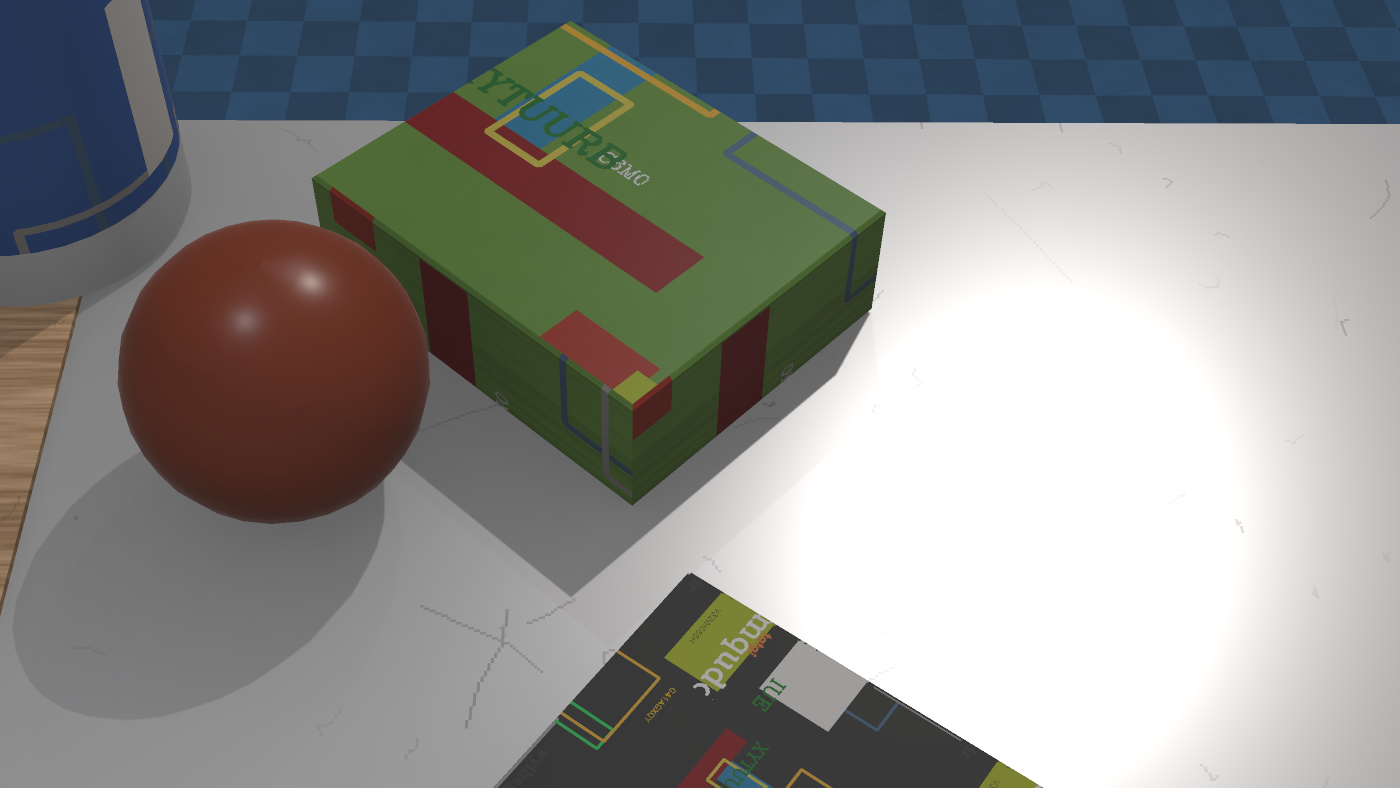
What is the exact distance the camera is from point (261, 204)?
40.3cm

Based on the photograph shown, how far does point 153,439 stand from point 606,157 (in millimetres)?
113

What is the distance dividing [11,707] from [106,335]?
9.1 centimetres

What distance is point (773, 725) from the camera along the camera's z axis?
0.305m

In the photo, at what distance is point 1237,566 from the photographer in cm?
34.4

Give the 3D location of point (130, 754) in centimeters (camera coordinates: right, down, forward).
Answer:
(-10.0, 6.3, 30.9)

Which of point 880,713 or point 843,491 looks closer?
point 880,713

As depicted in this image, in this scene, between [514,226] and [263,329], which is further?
[514,226]

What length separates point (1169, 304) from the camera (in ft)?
1.284

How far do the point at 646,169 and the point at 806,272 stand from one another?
4.4 centimetres

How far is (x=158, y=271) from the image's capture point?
32.1 cm

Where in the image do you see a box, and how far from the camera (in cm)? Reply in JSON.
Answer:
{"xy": [607, 252], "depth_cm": 35.3}

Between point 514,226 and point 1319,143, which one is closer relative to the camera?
point 514,226

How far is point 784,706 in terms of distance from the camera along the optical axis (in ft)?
1.011

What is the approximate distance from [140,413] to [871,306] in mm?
156

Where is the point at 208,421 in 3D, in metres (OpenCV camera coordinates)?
(-0.085, 0.005, 0.305)

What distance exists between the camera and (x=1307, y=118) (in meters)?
1.628

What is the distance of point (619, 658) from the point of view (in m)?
0.313
